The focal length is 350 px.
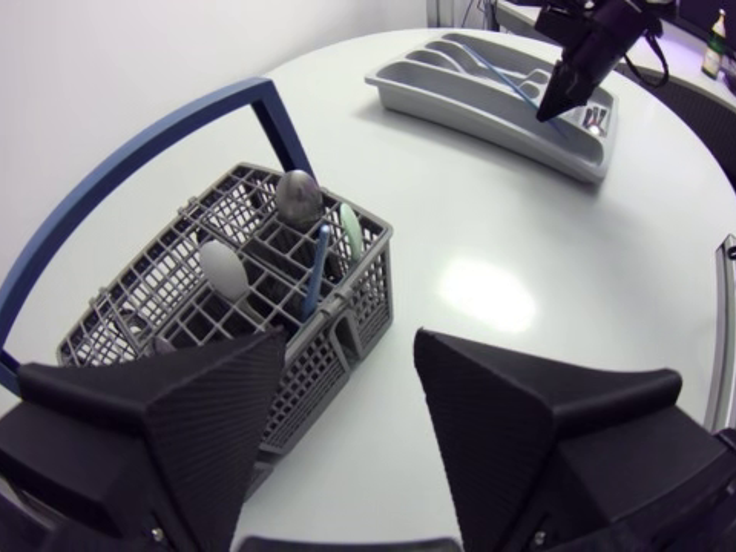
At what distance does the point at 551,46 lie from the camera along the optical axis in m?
0.629

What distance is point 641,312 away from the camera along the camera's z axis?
10.58 inches

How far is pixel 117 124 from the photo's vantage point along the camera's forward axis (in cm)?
44.6

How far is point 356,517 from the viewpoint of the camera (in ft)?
0.697

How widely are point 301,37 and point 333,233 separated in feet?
2.417

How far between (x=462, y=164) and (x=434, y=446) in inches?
12.52

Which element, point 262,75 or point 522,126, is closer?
point 522,126

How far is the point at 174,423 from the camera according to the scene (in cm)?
4.6

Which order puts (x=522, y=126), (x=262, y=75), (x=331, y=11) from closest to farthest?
(x=522, y=126) < (x=262, y=75) < (x=331, y=11)

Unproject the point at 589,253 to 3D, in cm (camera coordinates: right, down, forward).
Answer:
(23.4, -1.9, 31.3)

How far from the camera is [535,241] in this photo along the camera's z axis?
32.8cm

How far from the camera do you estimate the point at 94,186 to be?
3.97 inches

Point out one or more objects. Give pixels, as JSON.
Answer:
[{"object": "basket", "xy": [203, 292]}]

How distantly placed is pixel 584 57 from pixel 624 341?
28.7 centimetres

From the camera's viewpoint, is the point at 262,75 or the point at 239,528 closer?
the point at 239,528

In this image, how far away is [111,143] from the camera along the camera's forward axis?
1.485 feet

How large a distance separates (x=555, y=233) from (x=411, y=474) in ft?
0.895

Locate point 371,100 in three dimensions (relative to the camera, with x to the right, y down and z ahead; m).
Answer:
(0.009, -0.282, 0.511)
